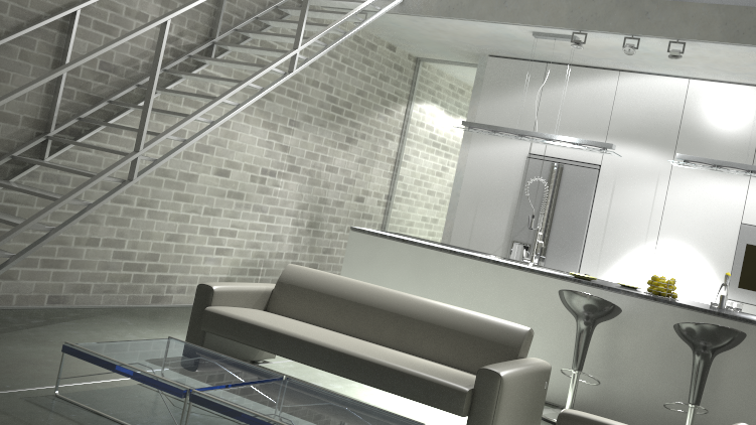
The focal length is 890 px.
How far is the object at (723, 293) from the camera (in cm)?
687.3
